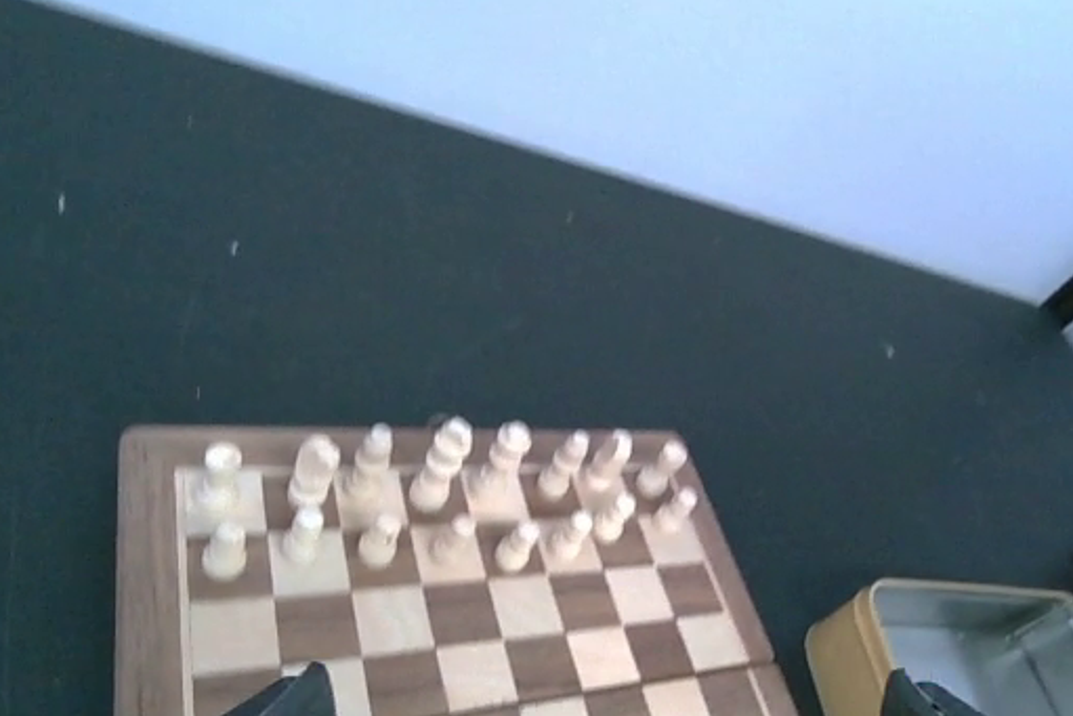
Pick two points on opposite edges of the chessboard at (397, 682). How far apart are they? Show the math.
Actual span ≈ 28.9 cm
Opposite edges: (116, 681), (784, 685)
Span in pixels = √((784 - 116)² + (685 - 681)²) = 668 px
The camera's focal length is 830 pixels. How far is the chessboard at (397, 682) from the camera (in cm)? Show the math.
Distance = focal length · actual span / span in pixels = 830 · 28.9 / 668 = 35.9 cm
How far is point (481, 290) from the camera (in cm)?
52.9
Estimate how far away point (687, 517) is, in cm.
45.2
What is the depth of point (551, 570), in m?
0.392
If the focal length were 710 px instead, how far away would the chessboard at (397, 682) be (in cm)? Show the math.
Distance = focal length · actual span / span in pixels = 710 · 28.9 / 668 = 30.7 cm
